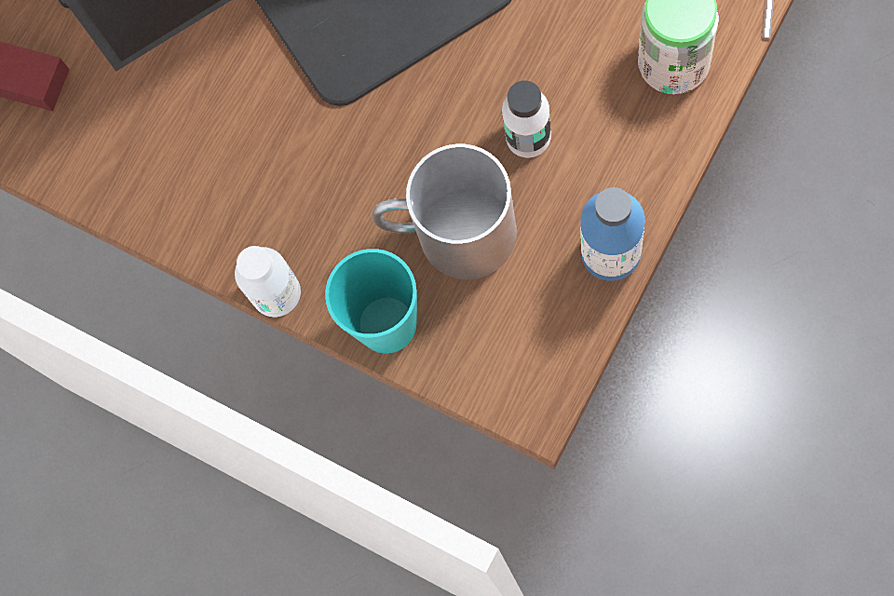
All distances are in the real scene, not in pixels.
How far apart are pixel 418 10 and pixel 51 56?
0.354 m

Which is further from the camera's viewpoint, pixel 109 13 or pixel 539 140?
pixel 539 140

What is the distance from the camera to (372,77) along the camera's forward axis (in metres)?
1.481

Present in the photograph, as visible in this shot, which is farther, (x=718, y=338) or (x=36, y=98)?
(x=718, y=338)

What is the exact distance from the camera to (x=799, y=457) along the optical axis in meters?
2.113

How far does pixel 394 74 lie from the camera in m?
1.484

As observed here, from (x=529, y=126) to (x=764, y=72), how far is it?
970mm

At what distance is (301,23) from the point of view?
1502 mm

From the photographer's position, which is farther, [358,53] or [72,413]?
[72,413]

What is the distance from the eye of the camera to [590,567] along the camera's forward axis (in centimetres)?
209.9

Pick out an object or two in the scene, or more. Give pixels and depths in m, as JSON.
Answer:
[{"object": "cup", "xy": [373, 299], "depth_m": 1.427}]

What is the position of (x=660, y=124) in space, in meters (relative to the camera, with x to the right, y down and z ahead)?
(0.199, -0.162, 1.454)

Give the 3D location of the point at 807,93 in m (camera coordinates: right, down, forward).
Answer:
(0.518, -0.294, 2.245)

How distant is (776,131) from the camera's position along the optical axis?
2.234 metres

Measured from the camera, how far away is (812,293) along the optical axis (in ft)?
7.117

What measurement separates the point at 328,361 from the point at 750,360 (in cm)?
58.7

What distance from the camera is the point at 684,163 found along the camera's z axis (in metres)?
1.443

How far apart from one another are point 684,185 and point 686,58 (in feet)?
0.408
